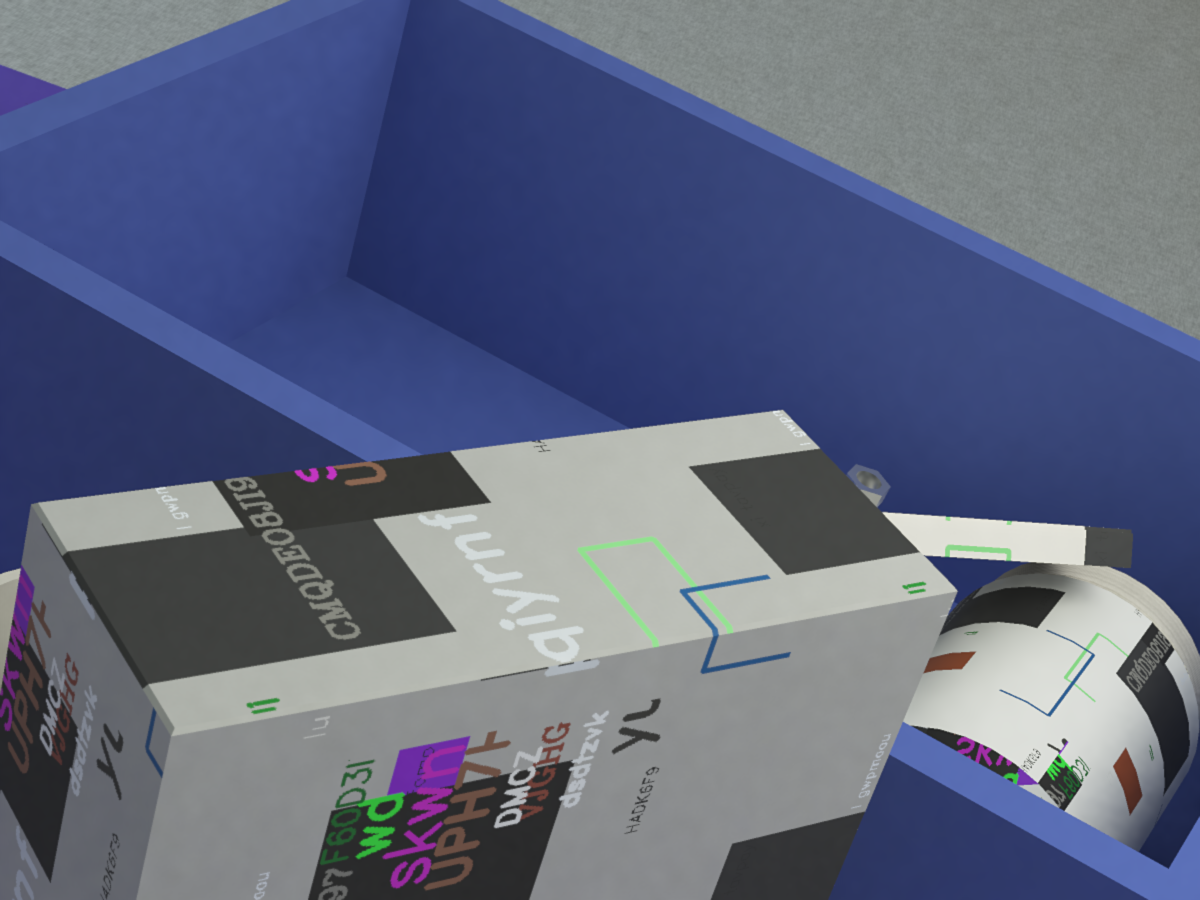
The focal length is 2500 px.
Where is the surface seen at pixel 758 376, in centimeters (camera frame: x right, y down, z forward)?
(5.2, -2.4, 82.6)

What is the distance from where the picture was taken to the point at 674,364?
0.841m

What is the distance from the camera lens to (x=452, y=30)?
0.834 m

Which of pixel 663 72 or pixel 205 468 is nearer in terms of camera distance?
pixel 205 468

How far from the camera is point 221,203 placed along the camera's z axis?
0.789 meters

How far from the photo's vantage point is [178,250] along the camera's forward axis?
30.69 inches

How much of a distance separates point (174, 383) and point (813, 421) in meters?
0.272

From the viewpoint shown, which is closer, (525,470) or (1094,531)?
(525,470)

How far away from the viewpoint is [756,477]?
0.474 meters

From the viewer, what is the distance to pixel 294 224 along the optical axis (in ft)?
2.757

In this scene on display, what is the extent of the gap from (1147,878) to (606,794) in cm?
15.5

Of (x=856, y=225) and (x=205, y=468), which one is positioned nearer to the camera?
(x=205, y=468)

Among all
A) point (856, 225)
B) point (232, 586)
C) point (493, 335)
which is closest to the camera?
point (232, 586)

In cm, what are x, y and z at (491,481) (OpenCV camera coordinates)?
(-2.0, 0.6, 45.0)

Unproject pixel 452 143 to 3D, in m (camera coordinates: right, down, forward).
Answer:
(-0.050, -0.104, 0.851)

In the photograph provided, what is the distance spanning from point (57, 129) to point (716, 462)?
0.946 feet

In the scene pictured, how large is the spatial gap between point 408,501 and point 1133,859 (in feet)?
0.653

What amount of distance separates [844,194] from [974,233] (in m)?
0.042

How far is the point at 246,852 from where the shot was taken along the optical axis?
1.310 ft

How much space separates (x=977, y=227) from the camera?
331.7 cm

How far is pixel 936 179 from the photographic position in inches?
134.21

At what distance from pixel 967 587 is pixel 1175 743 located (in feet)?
0.476

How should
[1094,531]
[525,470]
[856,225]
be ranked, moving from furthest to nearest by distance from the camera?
1. [856,225]
2. [1094,531]
3. [525,470]
